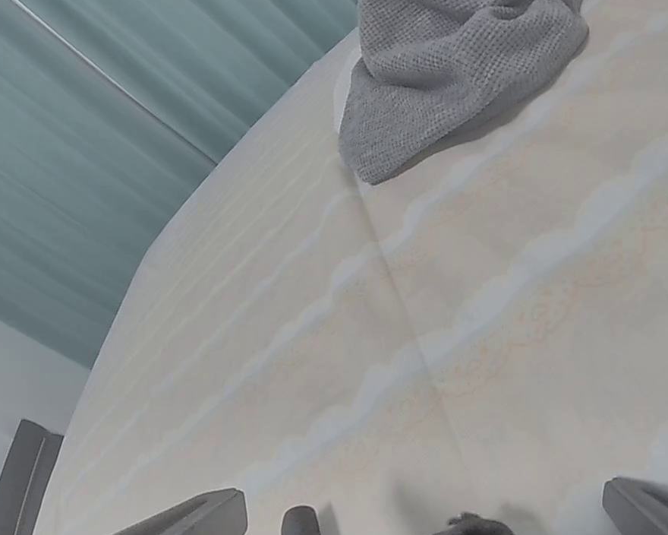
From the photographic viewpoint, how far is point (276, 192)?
0.446 metres

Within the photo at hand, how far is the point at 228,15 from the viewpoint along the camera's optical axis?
1.259 metres

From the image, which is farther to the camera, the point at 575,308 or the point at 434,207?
the point at 434,207

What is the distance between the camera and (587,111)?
145 mm

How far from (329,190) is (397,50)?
123 millimetres

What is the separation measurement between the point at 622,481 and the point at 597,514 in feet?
0.034

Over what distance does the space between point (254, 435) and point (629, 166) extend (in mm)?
212

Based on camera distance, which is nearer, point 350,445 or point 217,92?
point 350,445

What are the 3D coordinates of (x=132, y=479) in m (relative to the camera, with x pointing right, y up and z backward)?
(-0.181, -0.176, -0.303)

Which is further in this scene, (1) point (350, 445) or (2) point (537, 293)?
(1) point (350, 445)

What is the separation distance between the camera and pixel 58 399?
2.209 meters

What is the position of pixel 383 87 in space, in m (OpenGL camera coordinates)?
(0.028, 0.114, -0.238)

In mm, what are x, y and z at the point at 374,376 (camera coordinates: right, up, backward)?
(16, -44, -155)

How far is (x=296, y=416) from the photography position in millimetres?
180

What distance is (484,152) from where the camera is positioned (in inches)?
7.24

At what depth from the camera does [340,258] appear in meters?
0.233

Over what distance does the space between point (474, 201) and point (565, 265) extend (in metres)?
0.063

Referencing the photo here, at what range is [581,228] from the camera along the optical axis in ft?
0.385

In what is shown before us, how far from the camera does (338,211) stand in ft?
0.894

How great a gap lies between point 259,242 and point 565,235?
30.3 cm

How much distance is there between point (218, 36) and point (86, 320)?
1714 mm

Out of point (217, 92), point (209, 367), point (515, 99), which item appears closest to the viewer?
point (515, 99)

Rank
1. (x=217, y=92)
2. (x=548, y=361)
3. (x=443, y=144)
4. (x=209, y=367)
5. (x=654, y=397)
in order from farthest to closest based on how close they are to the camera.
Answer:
(x=217, y=92)
(x=209, y=367)
(x=443, y=144)
(x=548, y=361)
(x=654, y=397)
